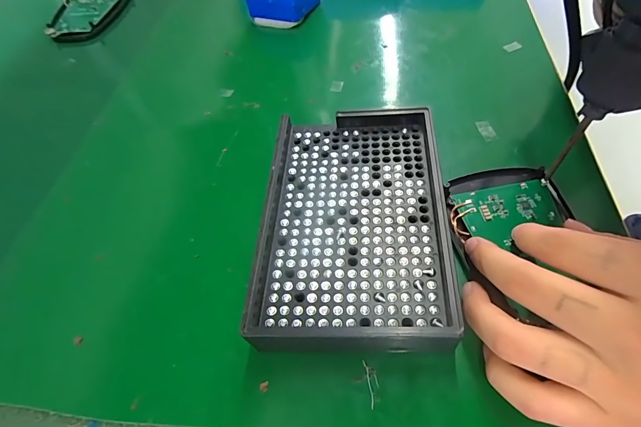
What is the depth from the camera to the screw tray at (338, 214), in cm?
18.5
